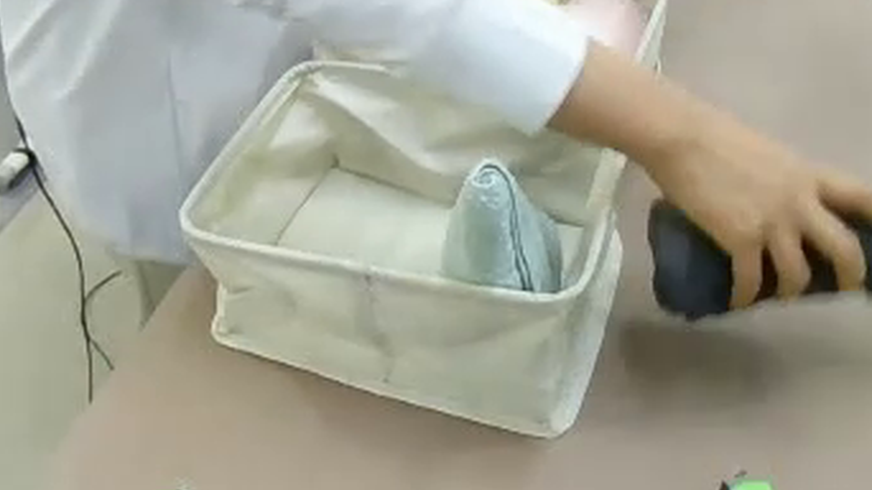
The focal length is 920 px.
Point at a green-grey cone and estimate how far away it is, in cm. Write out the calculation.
Pixel: (501, 233)
Edges: (499, 288), (517, 179)
Size in the image = √((517 - 499)² + (288 - 179)²) = 110 px
True size ≈ 6.7 cm
Distance = focal length × true size / size in the image = 920 × 6.7 / 110 = 56.0 cm
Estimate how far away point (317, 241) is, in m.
0.75
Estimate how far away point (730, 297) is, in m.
0.59
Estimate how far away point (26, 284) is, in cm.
190.6
